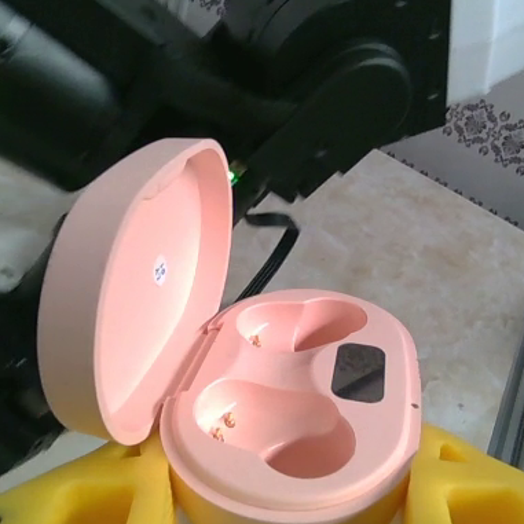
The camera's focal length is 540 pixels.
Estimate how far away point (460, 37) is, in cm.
17.7
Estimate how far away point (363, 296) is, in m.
0.532
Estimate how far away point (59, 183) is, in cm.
17.9
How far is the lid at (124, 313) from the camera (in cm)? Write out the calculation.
Actual size: about 4.6 cm
Endpoints: (90, 433), (175, 139)
Apparent size = sqrt((175 - 90)^2 + (433 - 139)^2) = 306 px
Depth = focal length * actual size / apparent size = 540 * 4.6 / 306 = 8.1 cm
